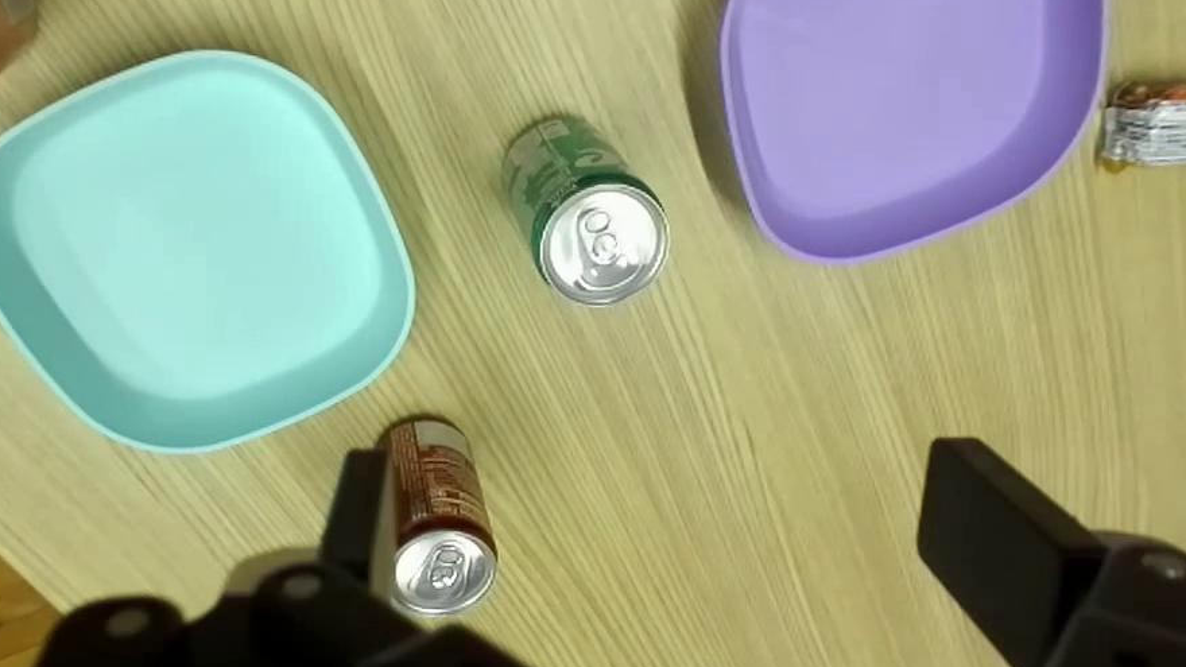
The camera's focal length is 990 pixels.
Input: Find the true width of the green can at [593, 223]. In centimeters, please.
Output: about 5.1 cm
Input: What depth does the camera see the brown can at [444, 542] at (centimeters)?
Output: about 46.4 cm
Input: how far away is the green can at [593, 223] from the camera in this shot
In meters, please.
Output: about 0.398 m
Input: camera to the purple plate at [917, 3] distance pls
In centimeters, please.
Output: about 47.0 cm
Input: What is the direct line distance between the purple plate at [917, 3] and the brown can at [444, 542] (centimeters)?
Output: about 34.0 cm
